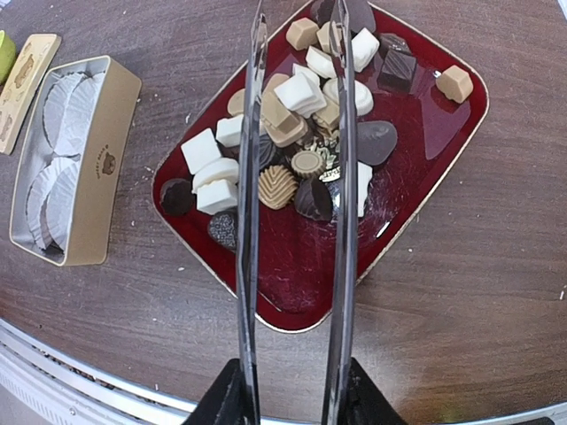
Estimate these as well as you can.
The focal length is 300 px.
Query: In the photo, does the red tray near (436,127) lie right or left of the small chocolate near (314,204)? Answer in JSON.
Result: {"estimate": "right"}
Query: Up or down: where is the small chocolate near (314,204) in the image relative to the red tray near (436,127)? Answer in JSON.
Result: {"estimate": "down"}
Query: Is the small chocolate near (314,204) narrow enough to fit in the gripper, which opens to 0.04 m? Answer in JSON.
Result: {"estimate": true}
